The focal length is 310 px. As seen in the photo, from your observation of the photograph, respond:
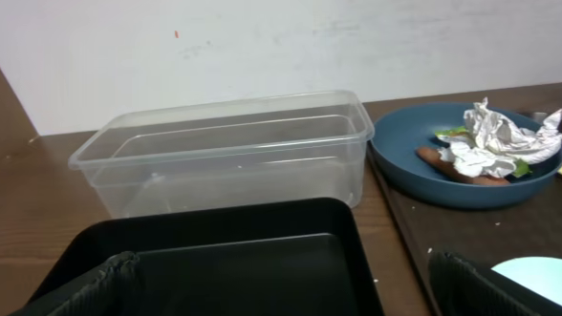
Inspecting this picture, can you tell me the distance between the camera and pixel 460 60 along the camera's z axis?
56.2 centimetres

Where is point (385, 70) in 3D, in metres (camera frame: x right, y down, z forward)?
(0.195, -0.164, 0.574)

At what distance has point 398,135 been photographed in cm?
44.0

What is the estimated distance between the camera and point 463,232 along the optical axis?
30.1cm

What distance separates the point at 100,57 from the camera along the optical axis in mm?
569

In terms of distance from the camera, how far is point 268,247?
31.8 cm

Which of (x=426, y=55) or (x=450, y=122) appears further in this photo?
(x=426, y=55)

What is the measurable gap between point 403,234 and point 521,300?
25.8 cm

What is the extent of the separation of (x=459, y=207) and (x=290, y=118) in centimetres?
22.6

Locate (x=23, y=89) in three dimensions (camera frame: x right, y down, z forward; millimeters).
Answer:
(-500, -134, 602)

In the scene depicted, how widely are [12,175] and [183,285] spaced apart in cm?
43.7

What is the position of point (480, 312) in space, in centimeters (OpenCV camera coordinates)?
(4.6, 3.5, 7.0)

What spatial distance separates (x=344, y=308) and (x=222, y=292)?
0.354ft

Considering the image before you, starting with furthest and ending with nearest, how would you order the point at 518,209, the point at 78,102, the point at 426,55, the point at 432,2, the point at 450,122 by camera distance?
the point at 78,102 > the point at 426,55 > the point at 432,2 > the point at 450,122 > the point at 518,209

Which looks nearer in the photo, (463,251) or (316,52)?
(463,251)

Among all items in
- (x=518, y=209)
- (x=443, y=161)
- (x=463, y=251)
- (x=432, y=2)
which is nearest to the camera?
(x=463, y=251)

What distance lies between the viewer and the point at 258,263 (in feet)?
0.987

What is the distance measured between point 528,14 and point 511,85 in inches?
4.94

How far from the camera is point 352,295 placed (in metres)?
0.261

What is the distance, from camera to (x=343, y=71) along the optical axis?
576 mm

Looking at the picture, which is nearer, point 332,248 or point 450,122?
point 332,248

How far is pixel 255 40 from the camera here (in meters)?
0.550

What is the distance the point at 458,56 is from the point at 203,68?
46.9 centimetres
